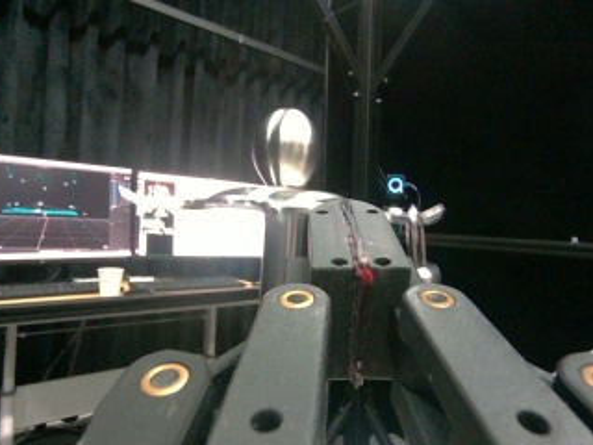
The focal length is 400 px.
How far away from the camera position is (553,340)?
1.108 metres

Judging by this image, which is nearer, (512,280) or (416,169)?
(512,280)

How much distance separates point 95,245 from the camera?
1502 millimetres

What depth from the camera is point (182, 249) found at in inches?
67.16

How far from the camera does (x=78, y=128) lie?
1.811 meters

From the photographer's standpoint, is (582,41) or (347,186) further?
(347,186)

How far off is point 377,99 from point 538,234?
2.502 feet

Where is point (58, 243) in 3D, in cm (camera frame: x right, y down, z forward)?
(-83.5, 7.5, 142.5)

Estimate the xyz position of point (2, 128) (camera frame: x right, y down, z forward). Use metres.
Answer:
(-1.194, -0.381, 1.653)

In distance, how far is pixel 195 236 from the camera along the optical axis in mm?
1734

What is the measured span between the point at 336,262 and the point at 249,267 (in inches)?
77.78

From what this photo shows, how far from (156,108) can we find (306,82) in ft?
3.278

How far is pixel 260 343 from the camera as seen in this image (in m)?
0.062

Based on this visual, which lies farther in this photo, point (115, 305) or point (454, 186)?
point (454, 186)

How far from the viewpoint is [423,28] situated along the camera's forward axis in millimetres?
1464

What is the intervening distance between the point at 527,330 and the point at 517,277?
15.8 centimetres

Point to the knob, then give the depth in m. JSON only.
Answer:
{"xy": [288, 145], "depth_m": 0.174}

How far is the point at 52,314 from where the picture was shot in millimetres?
966
